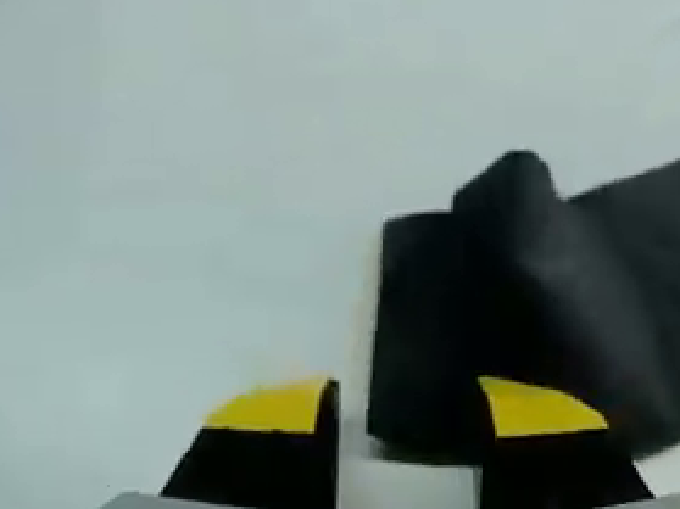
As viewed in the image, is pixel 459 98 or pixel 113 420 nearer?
pixel 113 420

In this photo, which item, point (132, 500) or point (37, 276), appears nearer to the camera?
point (132, 500)

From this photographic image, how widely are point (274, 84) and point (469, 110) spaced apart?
117mm

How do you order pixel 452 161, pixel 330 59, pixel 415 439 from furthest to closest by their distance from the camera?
pixel 330 59, pixel 452 161, pixel 415 439

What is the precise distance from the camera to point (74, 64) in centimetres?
36.4

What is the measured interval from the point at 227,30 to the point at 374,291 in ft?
0.958

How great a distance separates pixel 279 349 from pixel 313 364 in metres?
0.012

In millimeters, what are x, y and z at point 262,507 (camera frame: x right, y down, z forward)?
(-13, 40, 74)

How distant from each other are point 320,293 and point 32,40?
0.470m

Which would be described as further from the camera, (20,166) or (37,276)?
(20,166)

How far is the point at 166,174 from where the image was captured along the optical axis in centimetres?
23.5

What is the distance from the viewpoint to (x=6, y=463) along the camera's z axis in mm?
131

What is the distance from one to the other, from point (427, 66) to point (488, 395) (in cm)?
23.6

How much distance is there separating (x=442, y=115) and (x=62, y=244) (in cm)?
19.3

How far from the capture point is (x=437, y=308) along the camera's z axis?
5.96 inches

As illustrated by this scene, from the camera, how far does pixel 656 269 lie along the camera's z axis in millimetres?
159

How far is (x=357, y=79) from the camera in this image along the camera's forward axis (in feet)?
0.949

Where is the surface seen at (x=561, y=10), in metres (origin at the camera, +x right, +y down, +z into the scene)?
(0.179, -0.195, 0.358)

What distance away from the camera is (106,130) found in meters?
0.275

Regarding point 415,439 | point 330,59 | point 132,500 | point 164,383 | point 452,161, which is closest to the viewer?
point 132,500

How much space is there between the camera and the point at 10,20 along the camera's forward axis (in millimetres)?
531

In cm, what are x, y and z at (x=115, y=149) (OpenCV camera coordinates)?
(-12.2, -5.1, 25.7)

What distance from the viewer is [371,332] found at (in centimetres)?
16.2
